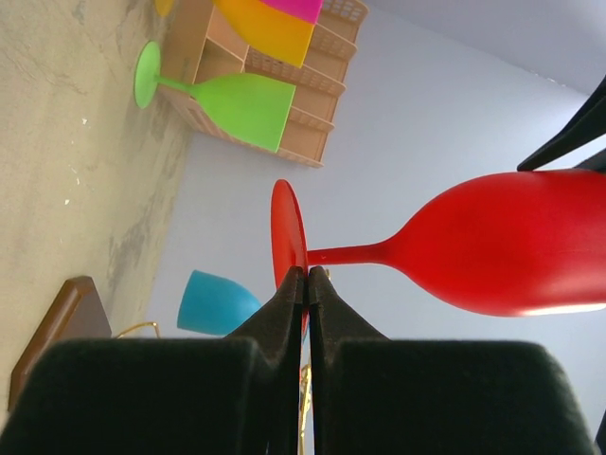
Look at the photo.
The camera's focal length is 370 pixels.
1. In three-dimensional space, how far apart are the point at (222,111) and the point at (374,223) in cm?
The real-world distance between the point at (222,111) and the point at (374,223) is approximately 52.4 cm.
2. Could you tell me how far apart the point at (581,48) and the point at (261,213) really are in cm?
As the crow flies, the point at (581,48) to the point at (261,213) is 73.0 cm.
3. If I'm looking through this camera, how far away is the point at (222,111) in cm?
Along the camera's viewing axis, the point at (222,111) is 41.6 cm out.
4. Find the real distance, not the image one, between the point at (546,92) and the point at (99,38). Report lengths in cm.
The distance of the point at (546,92) from the point at (99,38) is about 97.2 cm.
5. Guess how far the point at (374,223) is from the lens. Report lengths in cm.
The point at (374,223) is at a depth of 86.3 cm.
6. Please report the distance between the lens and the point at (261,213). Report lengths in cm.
The point at (261,213) sits 82.1 cm from the camera.
